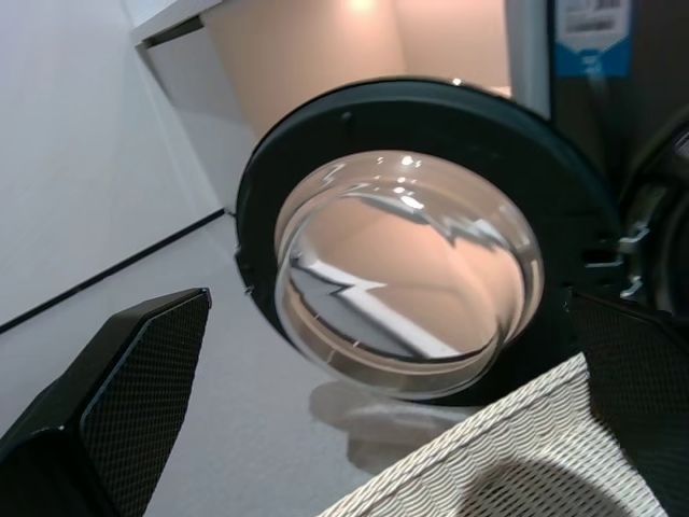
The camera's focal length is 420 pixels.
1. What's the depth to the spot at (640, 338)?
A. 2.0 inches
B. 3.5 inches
B. 3.5 inches
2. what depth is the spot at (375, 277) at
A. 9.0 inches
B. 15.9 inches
B. 15.9 inches
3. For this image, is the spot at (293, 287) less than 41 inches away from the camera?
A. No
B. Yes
B. Yes
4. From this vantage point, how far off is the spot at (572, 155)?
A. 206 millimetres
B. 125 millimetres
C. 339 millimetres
C. 339 millimetres
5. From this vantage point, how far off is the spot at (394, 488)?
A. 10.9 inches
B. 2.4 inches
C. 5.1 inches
A. 10.9 inches
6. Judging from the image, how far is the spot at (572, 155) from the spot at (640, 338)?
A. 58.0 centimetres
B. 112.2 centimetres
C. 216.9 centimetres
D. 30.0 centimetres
D. 30.0 centimetres
